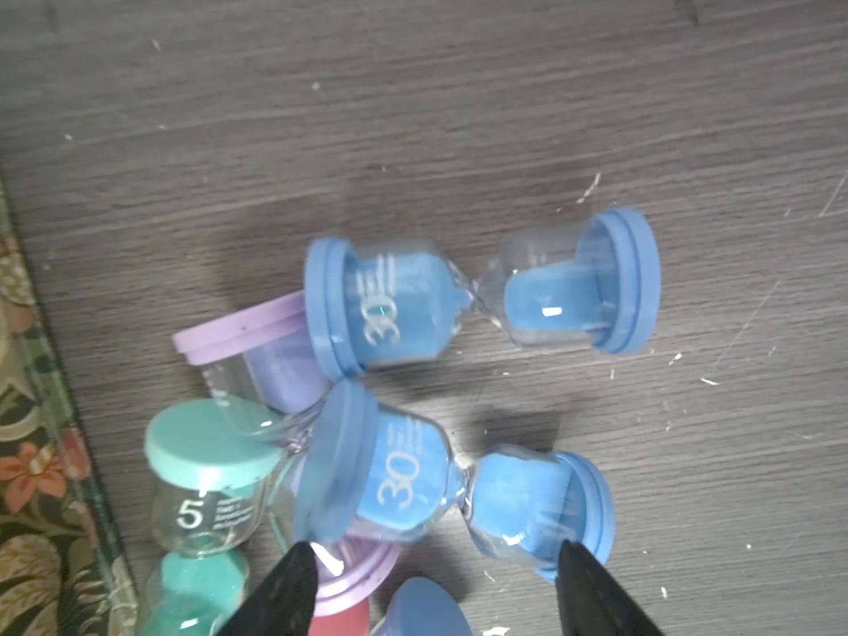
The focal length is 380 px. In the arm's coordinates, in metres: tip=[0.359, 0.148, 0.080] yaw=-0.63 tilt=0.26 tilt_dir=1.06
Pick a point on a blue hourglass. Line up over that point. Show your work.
Blue hourglass: at (408, 477)
Going straight down, the gripper lands at: (455, 485)
Error right in the picture ≈ -0.014 m
Error up in the picture ≈ 0.007 m
Picture right, in the arm's axes = (cos(yaw), sin(yaw)) = (cos(-0.63), sin(-0.63)) = (0.808, -0.589)
Picture up, in the arm's axes = (-sin(yaw), cos(yaw)) = (0.589, 0.808)
Move = error right * picture right + error up * picture up = -0.014 * (0.808, -0.589) + 0.007 * (0.589, 0.808) = (-0.007, 0.014) m
New position = tip + move = (0.359, 0.148) + (-0.007, 0.014) = (0.352, 0.162) m
Distance to move = sqrt((-0.007)^2 + 0.014^2) = 0.016 m
Lined up already (within 0.02 m)? 0.016 < 0.02, so yes
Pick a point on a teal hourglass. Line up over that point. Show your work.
Teal hourglass: at (202, 507)
Going straight down, the gripper lands at: (455, 485)
Error right in the picture ≈ -0.089 m
Error up in the picture ≈ -0.013 m
Picture right, in the arm's axes = (cos(yaw), sin(yaw)) = (cos(-0.63), sin(-0.63)) = (0.808, -0.589)
Picture up, in the arm's axes = (-sin(yaw), cos(yaw)) = (0.589, 0.808)
Move = error right * picture right + error up * picture up = -0.089 * (0.808, -0.589) + (-0.013) * (0.589, 0.808) = (-0.080, 0.042) m
New position = tip + move = (0.359, 0.148) + (-0.080, 0.042) = (0.279, 0.190) m
Distance to move = sqrt((-0.080)^2 + 0.042^2) = 0.090 m
Lined up already (within 0.02 m)? 0.090 >= 0.02, so no
